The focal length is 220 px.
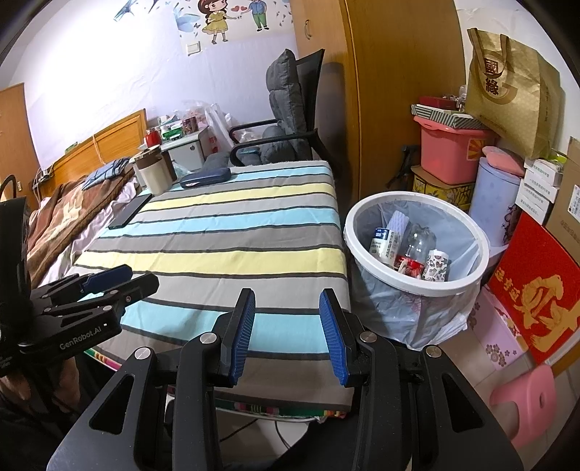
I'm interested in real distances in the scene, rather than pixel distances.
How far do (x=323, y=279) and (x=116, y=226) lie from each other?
52.0cm

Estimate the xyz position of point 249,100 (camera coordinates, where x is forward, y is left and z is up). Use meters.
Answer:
(1.193, 0.216, 0.877)

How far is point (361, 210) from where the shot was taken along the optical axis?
36.5 centimetres

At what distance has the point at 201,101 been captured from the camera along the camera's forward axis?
1088 mm

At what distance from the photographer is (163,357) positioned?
6.7 cm

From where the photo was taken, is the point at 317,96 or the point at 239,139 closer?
the point at 317,96

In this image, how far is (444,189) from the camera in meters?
0.594

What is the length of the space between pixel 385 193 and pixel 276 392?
0.372 meters

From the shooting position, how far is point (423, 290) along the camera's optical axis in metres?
0.213

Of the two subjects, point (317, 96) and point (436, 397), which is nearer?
point (436, 397)

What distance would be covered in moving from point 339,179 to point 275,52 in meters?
0.988

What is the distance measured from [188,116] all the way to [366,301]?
4.172ft

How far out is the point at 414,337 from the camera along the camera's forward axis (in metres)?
0.254

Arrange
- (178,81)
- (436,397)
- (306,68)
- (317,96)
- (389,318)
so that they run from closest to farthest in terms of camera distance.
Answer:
1. (436,397)
2. (389,318)
3. (306,68)
4. (317,96)
5. (178,81)

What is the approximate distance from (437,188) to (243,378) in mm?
771

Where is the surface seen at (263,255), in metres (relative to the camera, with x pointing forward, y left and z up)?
(0.305, 0.027, -0.021)

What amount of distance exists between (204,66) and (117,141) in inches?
30.10

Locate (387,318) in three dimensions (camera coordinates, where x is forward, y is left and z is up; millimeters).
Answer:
(276, -145, -110)

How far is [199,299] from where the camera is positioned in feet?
0.836

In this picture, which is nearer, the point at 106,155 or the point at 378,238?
the point at 378,238

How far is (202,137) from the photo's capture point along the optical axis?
989mm

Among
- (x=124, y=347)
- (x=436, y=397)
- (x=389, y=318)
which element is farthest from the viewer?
(x=389, y=318)

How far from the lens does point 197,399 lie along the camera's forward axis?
0.155ft
